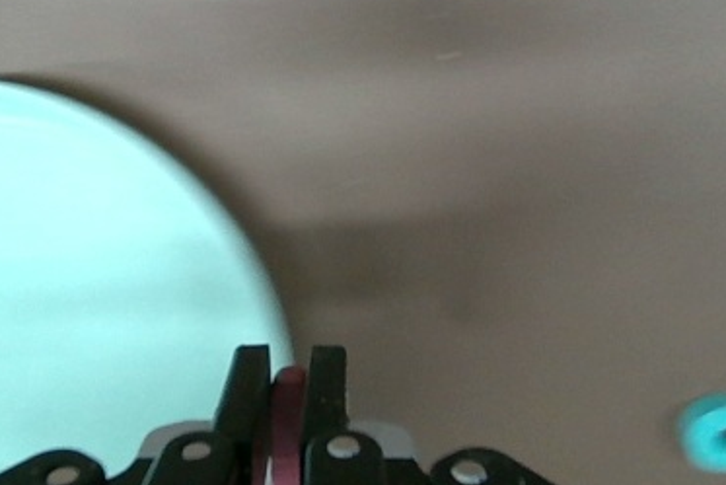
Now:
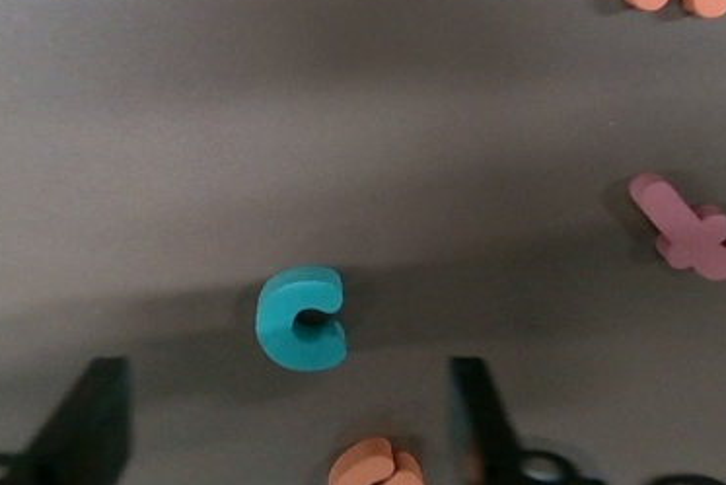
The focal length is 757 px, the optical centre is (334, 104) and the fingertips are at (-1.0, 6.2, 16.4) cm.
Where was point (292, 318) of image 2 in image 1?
[717, 432]
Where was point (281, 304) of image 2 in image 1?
[712, 423]
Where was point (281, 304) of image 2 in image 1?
[712, 423]
